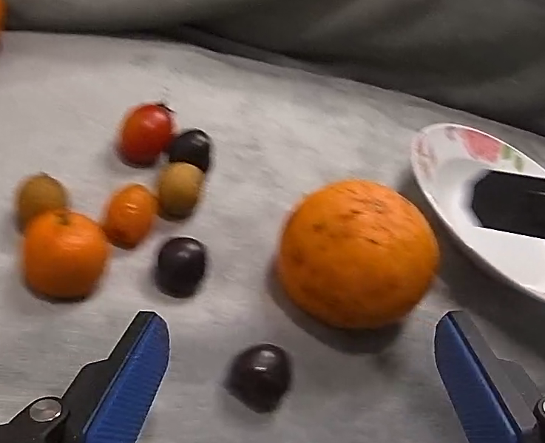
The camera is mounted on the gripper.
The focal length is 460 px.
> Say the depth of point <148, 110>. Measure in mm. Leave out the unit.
240
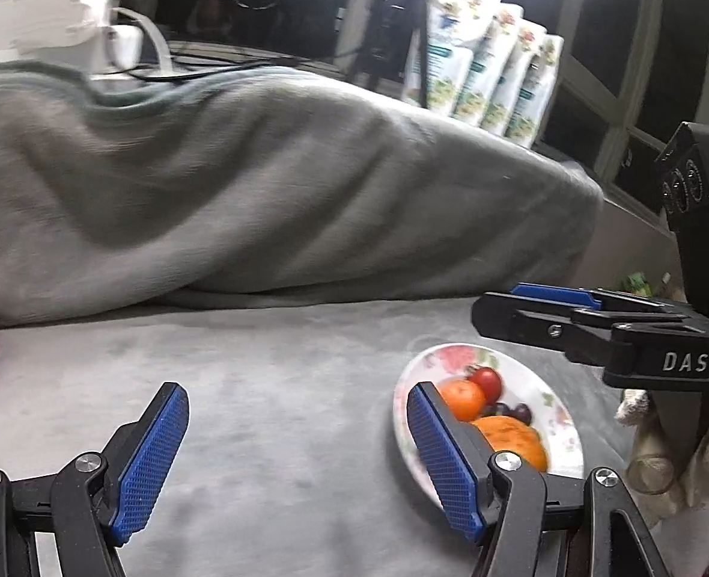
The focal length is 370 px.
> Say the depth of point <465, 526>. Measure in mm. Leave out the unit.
67
